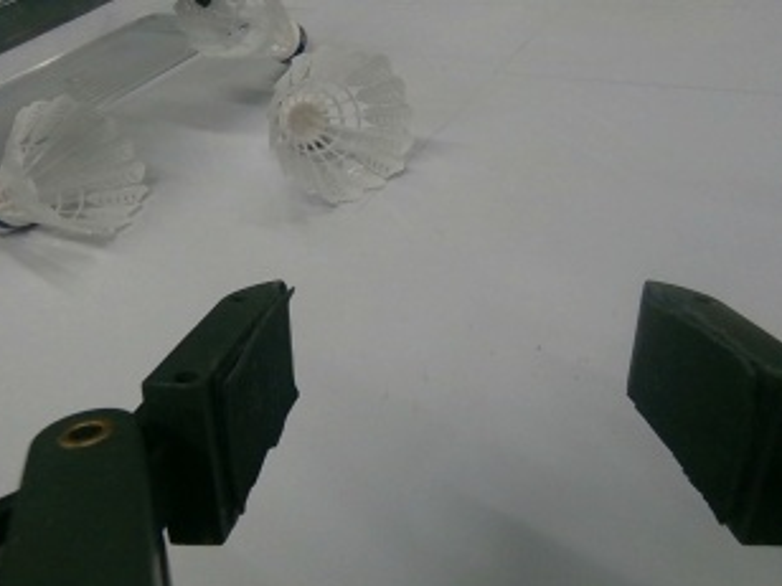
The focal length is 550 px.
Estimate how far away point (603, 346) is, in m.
0.166
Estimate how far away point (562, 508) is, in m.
0.134
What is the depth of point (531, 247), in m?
0.202
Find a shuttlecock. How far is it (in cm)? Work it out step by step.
Location: (64, 183)
Edge pixels: (40, 224), (106, 116)
Size in pixels = sqrt((106 - 40)^2 + (224 - 116)^2) = 127 px
Actual size: about 6.1 cm
Depth = focal length * actual size / size in pixels = 550 * 6.1 / 127 = 26.4 cm
